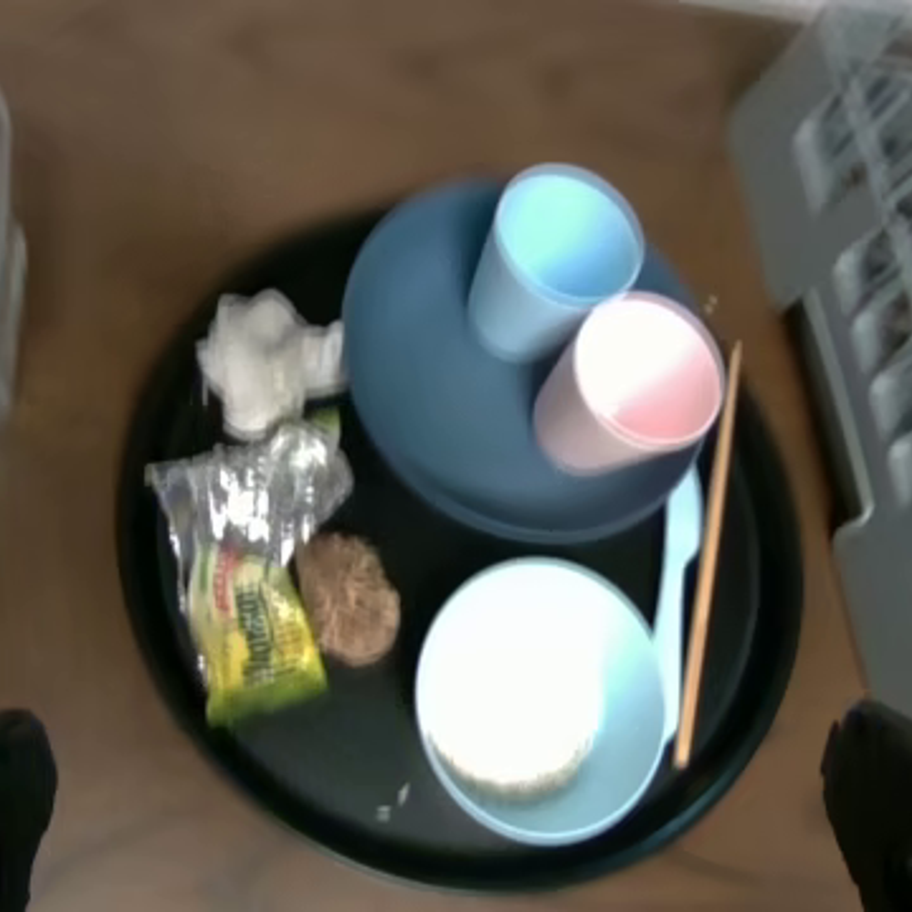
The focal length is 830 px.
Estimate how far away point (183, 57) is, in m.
0.486
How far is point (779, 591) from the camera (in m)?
0.459
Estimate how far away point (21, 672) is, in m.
0.356
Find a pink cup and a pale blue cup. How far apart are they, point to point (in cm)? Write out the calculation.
Pink cup: at (629, 396), depth ≈ 40.5 cm
Pale blue cup: at (563, 257), depth ≈ 43.7 cm
Offset across the image ≈ 8.1 cm
Depth offset = 43.7 - 40.5 = 3.2 cm
Total distance = √(offset across the image² + depth offset²) = √(8.1² + 3.2²) = 8.7 cm
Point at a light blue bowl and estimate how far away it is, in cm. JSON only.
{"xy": [540, 604], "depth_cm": 40.0}
